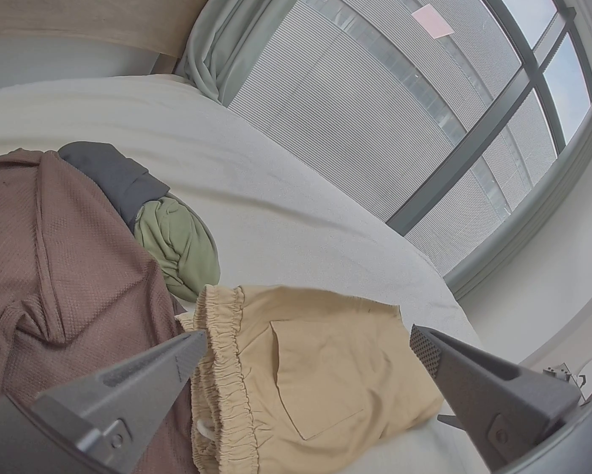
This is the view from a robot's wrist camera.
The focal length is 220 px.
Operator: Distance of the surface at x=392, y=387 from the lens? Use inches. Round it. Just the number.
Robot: 10
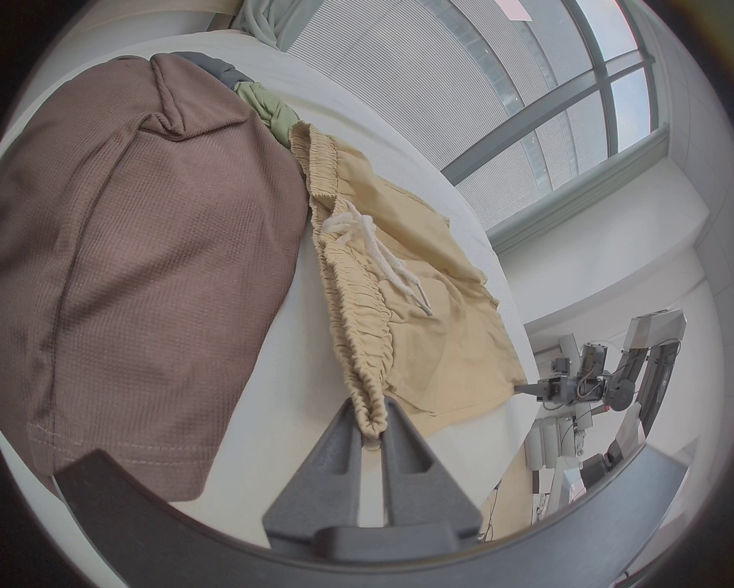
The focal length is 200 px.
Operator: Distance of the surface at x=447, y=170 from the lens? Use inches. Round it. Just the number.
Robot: 50
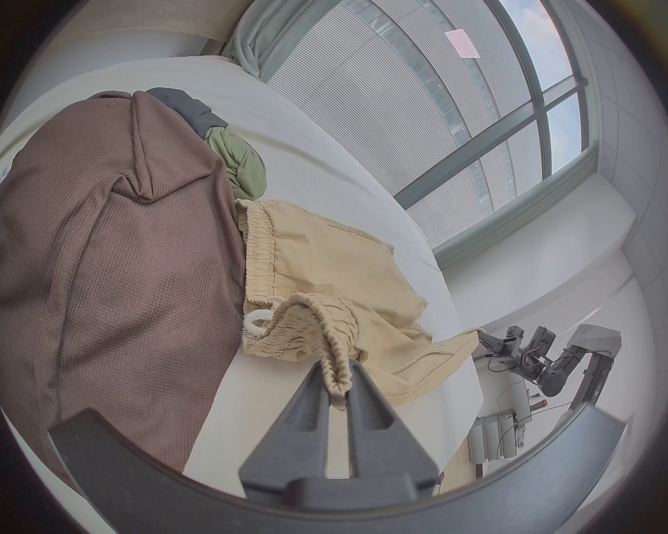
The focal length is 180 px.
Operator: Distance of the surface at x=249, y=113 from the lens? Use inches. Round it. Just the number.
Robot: 14
